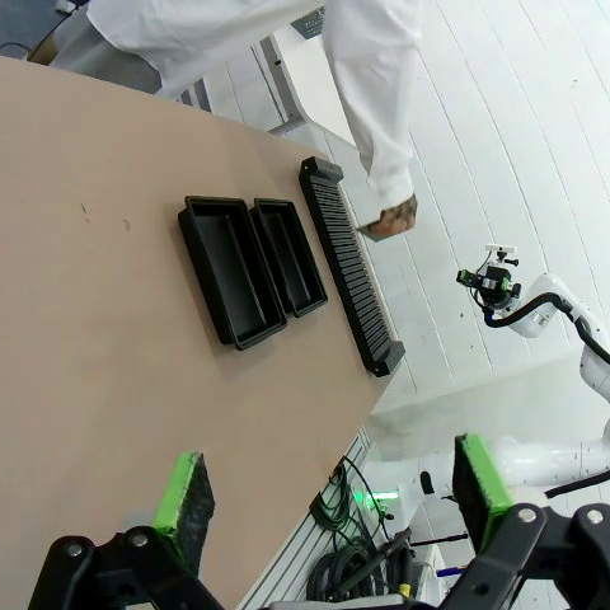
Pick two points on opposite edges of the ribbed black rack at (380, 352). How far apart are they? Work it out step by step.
Physical span ≈ 47.1 cm
Edge pixels: (313, 157), (389, 372)
Span in pixels = √((389 − 313)² + (372 − 157)²) = 228 px
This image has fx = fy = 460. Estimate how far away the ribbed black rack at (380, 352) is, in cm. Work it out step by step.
Distance from the camera = focal length × physical span / span in pixels = 460 × 47.1 / 228 = 95.0 cm
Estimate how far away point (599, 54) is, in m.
1.647
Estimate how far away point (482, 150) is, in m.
1.894
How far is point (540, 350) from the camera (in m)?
1.973
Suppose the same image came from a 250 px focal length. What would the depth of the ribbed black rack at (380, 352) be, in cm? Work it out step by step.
Distance from the camera = focal length × physical span / span in pixels = 250 × 47.1 / 228 = 51.6 cm
